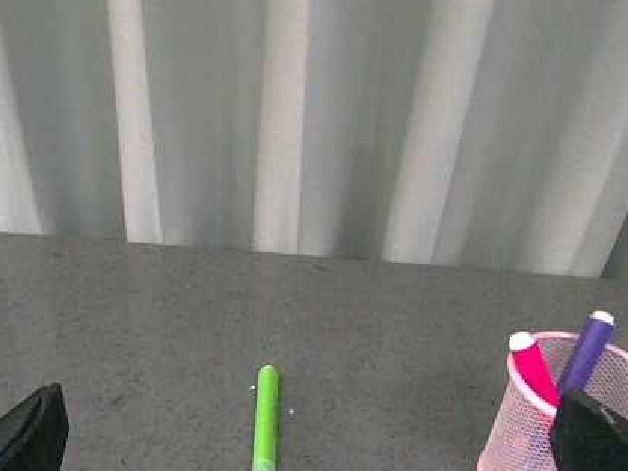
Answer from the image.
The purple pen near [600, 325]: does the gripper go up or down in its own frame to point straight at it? Go down.
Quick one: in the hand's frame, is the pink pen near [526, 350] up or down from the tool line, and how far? It's 154 millimeters down in the gripper's frame.
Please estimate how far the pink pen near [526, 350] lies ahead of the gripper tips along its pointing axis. The pink pen near [526, 350] is 226 millimeters ahead.
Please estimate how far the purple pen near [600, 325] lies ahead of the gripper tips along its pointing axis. The purple pen near [600, 325] is 196 millimeters ahead.
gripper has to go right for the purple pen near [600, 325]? Yes.
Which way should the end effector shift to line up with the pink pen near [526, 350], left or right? I'd say right.
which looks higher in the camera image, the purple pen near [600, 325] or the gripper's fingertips The purple pen near [600, 325] is higher in the camera image.
